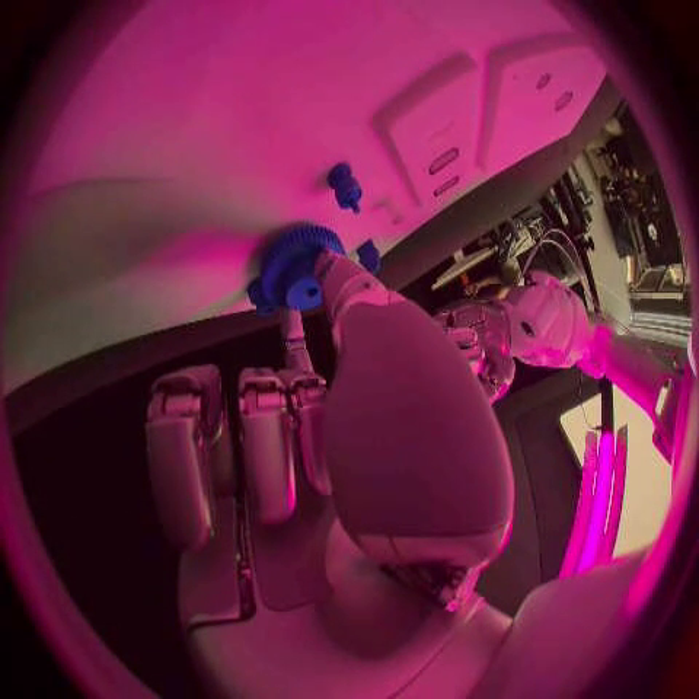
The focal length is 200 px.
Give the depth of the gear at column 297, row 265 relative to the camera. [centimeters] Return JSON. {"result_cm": 12.2}
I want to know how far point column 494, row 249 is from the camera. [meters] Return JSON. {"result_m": 1.102}
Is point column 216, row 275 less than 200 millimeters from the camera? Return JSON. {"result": true}
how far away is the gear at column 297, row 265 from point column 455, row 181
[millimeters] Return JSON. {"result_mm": 145}
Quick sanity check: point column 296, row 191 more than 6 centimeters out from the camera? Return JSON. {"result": true}
